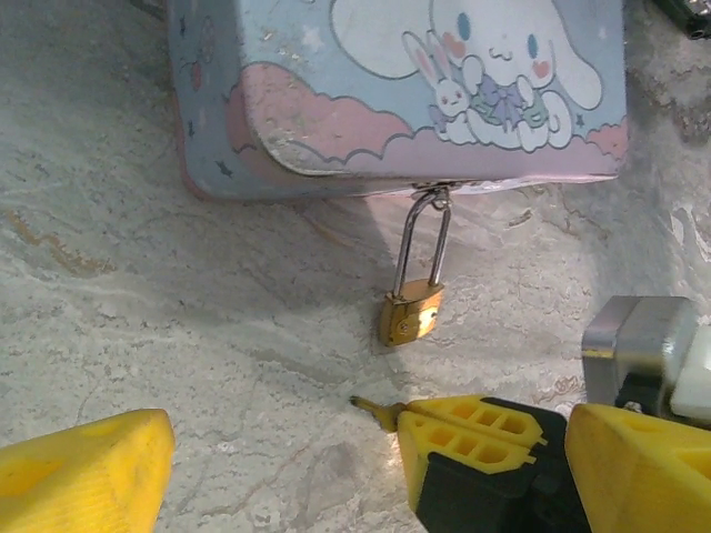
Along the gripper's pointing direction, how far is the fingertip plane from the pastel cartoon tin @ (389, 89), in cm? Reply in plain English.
Ignoring sideways offset, the pastel cartoon tin @ (389, 89) is ahead of the fingertips along the tool axis by 5.5 cm.
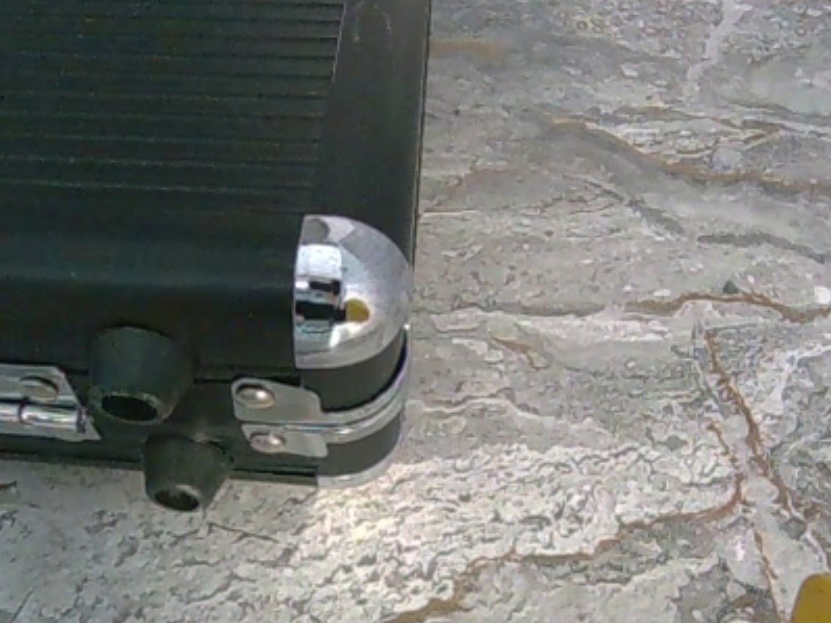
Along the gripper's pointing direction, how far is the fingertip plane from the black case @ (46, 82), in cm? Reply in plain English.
Ignoring sideways offset, the black case @ (46, 82) is ahead of the fingertips along the tool axis by 6.2 cm.
